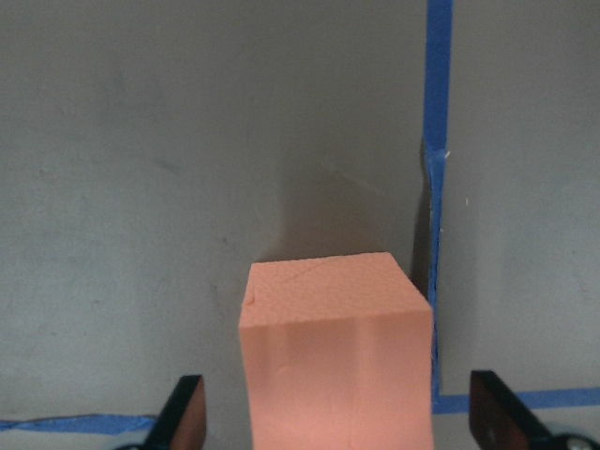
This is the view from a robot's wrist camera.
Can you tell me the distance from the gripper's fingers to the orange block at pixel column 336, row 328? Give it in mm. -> 43 mm.
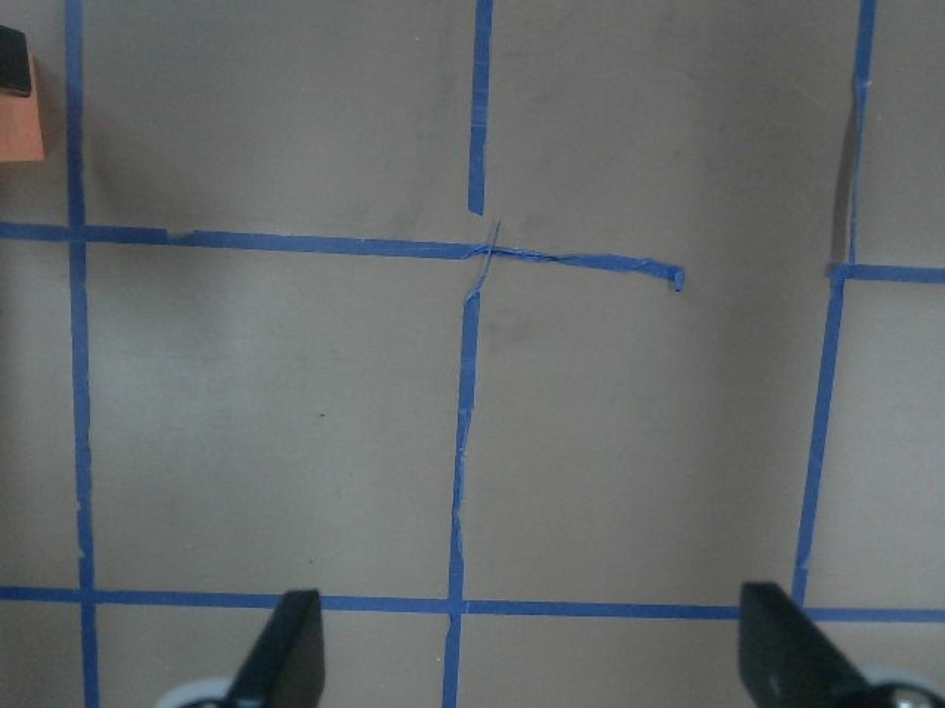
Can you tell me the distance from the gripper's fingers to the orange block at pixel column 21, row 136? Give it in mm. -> 404 mm.
